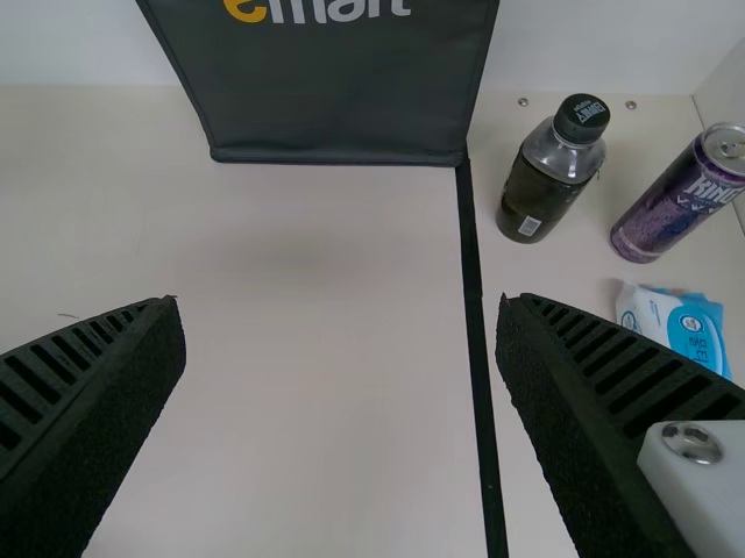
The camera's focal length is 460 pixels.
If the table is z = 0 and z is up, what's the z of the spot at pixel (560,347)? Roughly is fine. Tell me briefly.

It's 0.35 metres up.

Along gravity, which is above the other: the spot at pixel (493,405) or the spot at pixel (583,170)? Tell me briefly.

It's the spot at pixel (583,170).

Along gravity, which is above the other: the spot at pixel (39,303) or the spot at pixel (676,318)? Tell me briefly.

The spot at pixel (676,318) is higher.

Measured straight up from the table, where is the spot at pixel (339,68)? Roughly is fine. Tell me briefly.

Its height is 0.13 metres.

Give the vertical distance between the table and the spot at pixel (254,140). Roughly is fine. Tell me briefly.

It's 0.03 metres up.

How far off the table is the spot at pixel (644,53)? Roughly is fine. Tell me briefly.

It's 0.06 metres up.

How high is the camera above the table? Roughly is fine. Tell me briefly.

The camera is at 0.44 metres.

